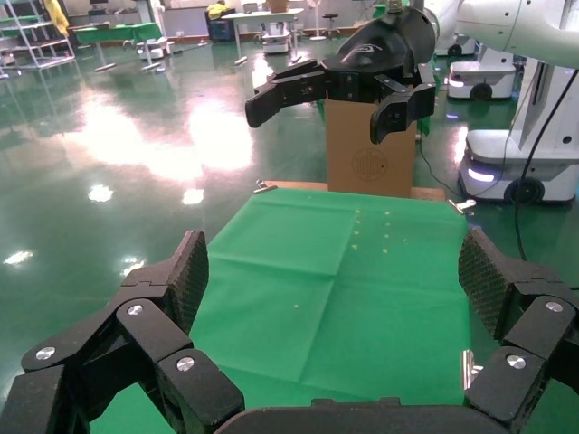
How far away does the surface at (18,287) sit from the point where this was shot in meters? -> 2.07 metres
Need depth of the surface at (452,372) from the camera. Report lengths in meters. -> 0.62 metres
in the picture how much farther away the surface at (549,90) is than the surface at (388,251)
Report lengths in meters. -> 0.92 metres
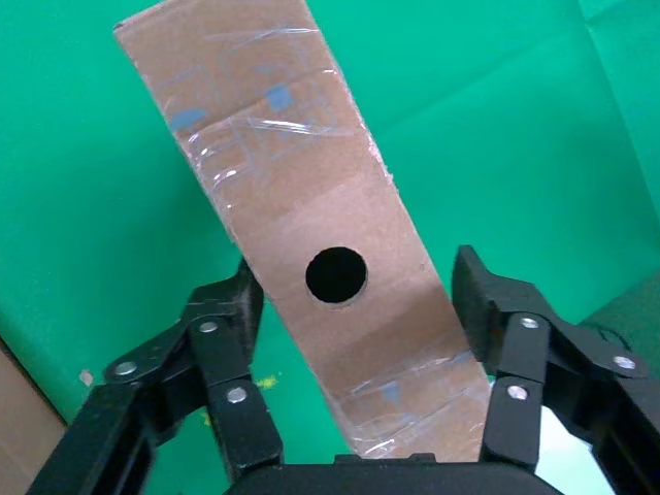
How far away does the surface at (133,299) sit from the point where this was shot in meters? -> 0.35 metres
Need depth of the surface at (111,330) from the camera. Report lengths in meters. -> 0.35 metres
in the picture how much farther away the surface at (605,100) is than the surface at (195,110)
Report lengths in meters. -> 0.30 metres
